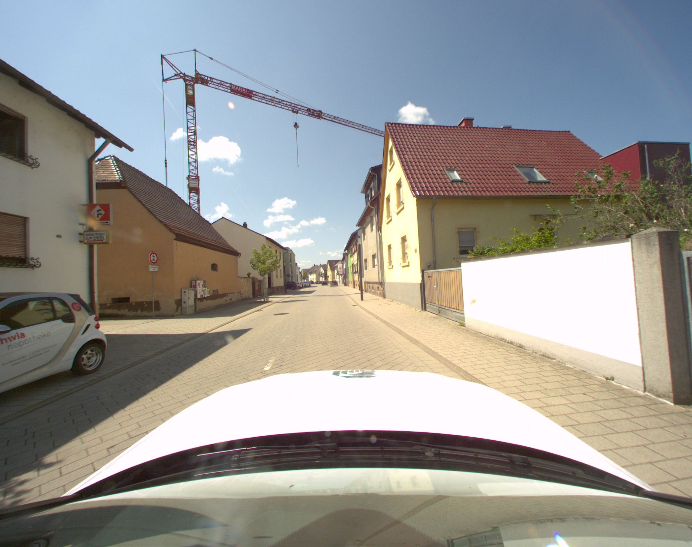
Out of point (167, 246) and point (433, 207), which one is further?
point (167, 246)

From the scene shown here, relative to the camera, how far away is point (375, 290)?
880 inches

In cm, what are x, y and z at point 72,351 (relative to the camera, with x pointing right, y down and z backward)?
(-480, 135, -477)

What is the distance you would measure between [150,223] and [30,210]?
6.70m

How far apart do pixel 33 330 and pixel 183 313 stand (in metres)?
11.0

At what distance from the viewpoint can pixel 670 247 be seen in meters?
2.86

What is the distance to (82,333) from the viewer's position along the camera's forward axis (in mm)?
4993

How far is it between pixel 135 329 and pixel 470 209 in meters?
14.4

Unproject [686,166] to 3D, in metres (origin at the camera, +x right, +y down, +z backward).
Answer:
(7.33, -2.27, -5.49)

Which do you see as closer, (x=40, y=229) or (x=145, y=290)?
(x=40, y=229)

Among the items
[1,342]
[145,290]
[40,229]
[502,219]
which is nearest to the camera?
[1,342]

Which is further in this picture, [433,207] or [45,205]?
[433,207]

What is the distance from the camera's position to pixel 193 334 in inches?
344

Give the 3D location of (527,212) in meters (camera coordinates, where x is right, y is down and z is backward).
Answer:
(8.41, -2.76, -12.00)

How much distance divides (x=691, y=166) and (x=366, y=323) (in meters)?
8.40

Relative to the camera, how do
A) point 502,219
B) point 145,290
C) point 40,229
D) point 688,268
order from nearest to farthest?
point 688,268, point 40,229, point 502,219, point 145,290

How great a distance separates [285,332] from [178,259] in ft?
32.7

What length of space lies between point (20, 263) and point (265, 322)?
262 inches

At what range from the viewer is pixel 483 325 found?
6.35 metres

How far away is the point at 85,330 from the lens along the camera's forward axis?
4972 mm

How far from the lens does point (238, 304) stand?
68.4 feet

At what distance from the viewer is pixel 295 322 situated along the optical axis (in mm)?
9781

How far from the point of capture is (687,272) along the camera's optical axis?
9.02ft
